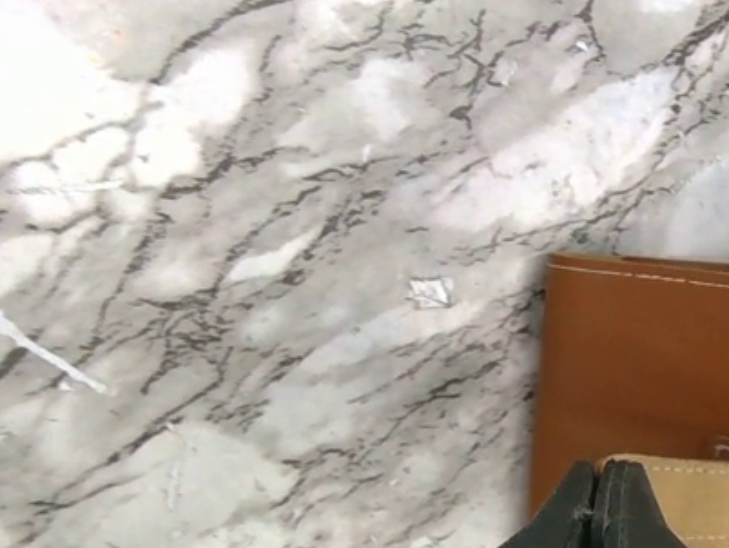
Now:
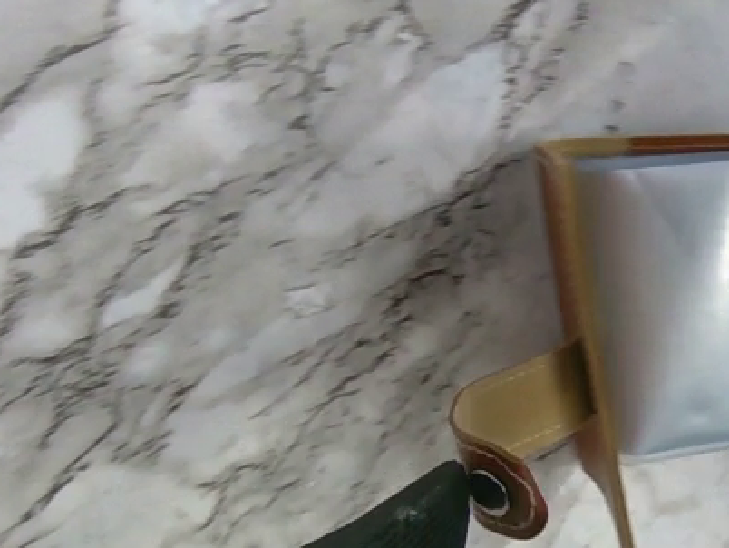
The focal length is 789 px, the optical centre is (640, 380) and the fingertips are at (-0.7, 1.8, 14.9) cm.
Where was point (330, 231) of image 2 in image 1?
[467, 227]
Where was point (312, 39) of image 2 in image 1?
[491, 31]
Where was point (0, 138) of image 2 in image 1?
[175, 78]
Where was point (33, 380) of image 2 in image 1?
[150, 322]
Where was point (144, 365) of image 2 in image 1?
[258, 328]
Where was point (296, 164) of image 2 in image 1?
[448, 153]
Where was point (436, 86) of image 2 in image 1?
[601, 100]
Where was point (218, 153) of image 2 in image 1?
[376, 128]
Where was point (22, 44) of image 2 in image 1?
out of view
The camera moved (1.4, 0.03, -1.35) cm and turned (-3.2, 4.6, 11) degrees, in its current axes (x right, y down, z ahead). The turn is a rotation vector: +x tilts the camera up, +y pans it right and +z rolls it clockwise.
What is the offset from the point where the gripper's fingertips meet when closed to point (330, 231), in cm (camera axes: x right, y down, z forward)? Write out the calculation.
Match in image 1: (467, 227)
Lens distortion: small
Corrected for the turn = (467, 227) rotated by (3.2, -4.6, -11) degrees = (366, 220)
Disparity in x = 366 - 330 = 36 px
Pixels from centre = 366 - 640 = -274 px
Depth = (focal length * move right - pixels from centre * move ahead) / disparity = (789 * 1.4 - (-274) * (-1.35)) / 36 = (1104.6 - 369.9) / 36 = 734.7 / 36 = 20.4 cm
Right of the camera = (x - centre x) * depth / focal length = (330 - 640) * 20.4 / 789 = -8.0 cm
Down from the camera = (y - centre y) * depth / focal length = (231 - 380) * 20.4 / 789 = -3.9 cm
Offset = (right, down, depth) - fingertips = (-8.0, -3.9, 20.4) - (-0.7, 1.8, 14.9) = (-7.3, -5.7, 5.5) cm
If I closed now, would that point be between the fingertips? no
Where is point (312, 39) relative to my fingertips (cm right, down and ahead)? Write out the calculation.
Match in image 1: (491, 31)
Lens distortion: small
Corrected for the turn = (491, 31) rotated by (3.2, -4.6, -11) degrees = (348, 12)
Disparity in x = 348 - 312 = 36 px
Pixels from centre = 348 - 640 = -292 px
Depth = (focal length * move right - pixels from centre * move ahead) / disparity = (789 * 1.4 - (-292) * (-1.35)) / 36 = (1104.6 - 394.2) / 36 = 710.4 / 36 = 19.7 cm
Right of the camera = (x - centre x) * depth / focal length = (312 - 640) * 19.7 / 789 = -8.2 cm
Down from the camera = (y - centre y) * depth / focal length = (39 - 380) * 19.7 / 789 = -8.5 cm
Offset = (right, down, depth) - fingertips = (-8.2, -8.5, 19.7) - (-0.7, 1.8, 14.9) = (-7.5, -10.3, 4.8) cm
If I closed now, would that point be between the fingertips? no
